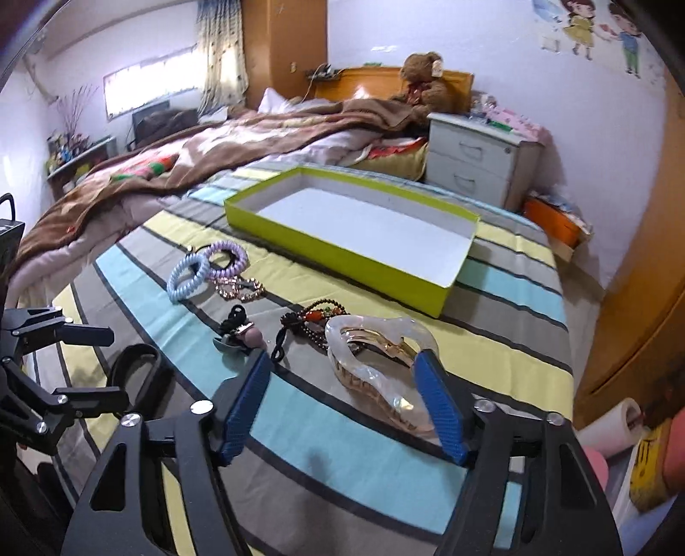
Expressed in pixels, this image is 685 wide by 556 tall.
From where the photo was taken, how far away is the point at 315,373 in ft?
0.565

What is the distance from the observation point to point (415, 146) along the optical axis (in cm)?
100.2

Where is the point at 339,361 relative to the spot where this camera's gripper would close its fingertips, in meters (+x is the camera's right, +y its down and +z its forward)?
(-0.002, 0.004, 0.013)

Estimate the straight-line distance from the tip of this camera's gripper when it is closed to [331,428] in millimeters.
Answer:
51

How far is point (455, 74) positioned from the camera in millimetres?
952

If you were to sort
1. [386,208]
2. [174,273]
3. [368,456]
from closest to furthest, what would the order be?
1. [368,456]
2. [174,273]
3. [386,208]

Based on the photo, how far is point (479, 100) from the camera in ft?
3.146

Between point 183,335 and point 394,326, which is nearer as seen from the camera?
point 394,326

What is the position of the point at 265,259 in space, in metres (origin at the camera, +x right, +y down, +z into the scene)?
(-0.077, -0.028, 0.261)

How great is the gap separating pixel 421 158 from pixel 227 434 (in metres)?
1.185

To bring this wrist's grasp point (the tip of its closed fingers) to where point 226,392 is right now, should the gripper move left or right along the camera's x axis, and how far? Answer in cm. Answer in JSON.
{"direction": "left", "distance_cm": 4.0}

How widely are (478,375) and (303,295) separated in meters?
0.156

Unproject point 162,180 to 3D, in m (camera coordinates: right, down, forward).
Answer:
(-0.586, -0.351, 0.668)

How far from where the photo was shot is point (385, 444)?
0.442 ft

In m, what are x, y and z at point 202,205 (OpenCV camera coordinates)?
(-0.224, -0.133, 0.371)

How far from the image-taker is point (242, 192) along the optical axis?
31.9 centimetres

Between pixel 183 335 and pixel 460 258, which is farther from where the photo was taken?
pixel 460 258

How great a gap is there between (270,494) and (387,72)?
1984 mm

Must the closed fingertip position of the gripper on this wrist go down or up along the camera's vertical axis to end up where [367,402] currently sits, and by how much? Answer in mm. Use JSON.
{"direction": "down", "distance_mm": 37}

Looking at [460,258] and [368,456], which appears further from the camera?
[460,258]

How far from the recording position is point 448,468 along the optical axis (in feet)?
0.392

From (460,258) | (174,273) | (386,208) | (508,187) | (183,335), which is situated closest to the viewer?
(183,335)

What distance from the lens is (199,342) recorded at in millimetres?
187

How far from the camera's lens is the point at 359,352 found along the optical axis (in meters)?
0.185

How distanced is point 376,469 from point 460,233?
0.272 metres

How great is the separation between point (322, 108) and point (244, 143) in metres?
0.574

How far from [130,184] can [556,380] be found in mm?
925
